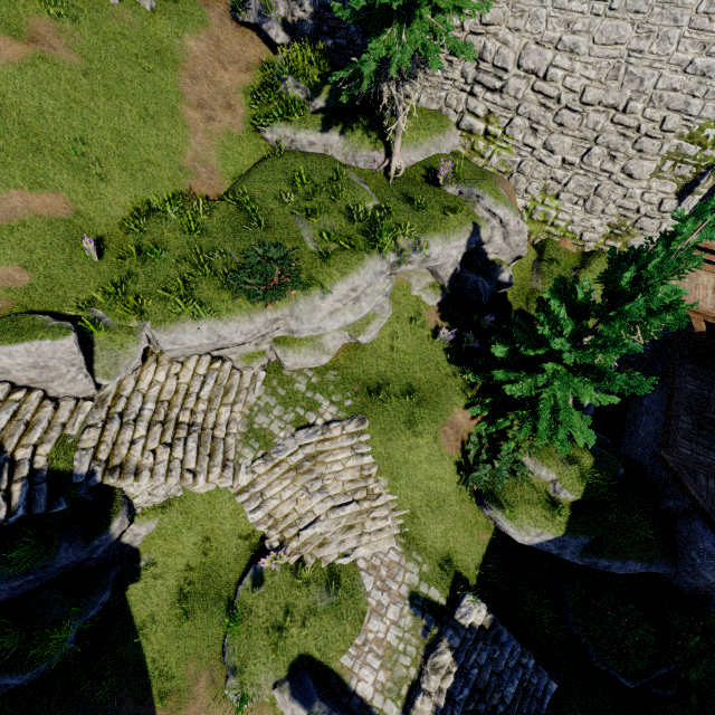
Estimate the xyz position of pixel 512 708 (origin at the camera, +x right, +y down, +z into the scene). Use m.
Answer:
(4.28, 9.71, 9.88)

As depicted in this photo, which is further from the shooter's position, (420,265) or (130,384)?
(420,265)

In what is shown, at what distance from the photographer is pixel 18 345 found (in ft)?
27.0

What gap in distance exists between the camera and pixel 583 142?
1195 cm

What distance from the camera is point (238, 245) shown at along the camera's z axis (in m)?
10.8

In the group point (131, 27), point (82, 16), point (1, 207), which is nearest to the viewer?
point (1, 207)

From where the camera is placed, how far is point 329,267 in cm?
1034

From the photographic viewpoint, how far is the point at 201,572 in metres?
10.1

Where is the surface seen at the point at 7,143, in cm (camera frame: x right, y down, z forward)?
(-935, -571, 955)

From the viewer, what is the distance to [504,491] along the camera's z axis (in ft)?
36.7

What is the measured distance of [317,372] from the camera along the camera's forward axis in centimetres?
1178

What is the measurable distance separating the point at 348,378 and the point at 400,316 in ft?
8.93

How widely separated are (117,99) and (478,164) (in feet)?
40.6

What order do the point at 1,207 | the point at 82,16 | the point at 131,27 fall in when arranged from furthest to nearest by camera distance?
the point at 131,27 > the point at 82,16 > the point at 1,207

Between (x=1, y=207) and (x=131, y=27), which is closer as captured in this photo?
(x=1, y=207)

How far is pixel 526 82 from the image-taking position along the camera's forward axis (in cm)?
1144

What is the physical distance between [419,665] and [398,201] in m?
13.4

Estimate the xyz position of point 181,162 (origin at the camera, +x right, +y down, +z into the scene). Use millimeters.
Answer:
(-5887, -6522, 11961)

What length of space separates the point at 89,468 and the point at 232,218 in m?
8.16

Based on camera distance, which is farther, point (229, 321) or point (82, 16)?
point (82, 16)

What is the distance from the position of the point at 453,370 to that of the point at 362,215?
5.79 m

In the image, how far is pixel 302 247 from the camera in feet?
35.0

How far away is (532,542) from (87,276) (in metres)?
15.1
